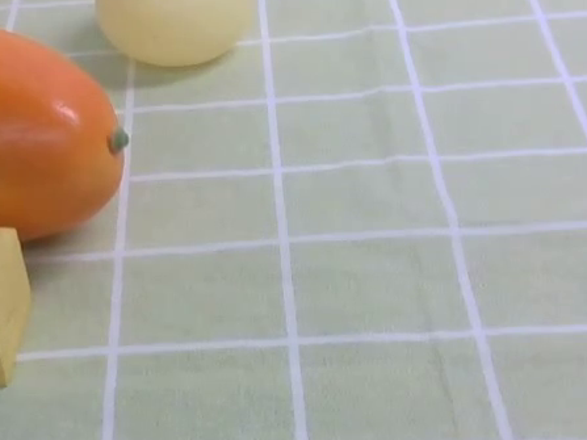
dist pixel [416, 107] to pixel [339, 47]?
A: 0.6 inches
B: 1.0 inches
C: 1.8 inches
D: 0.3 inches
C: 1.8 inches

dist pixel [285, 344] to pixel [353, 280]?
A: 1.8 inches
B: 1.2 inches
B: 1.2 inches

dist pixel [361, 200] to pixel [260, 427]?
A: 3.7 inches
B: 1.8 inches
A: 3.7 inches

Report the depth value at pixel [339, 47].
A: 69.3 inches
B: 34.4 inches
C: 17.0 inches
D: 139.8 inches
C: 17.0 inches

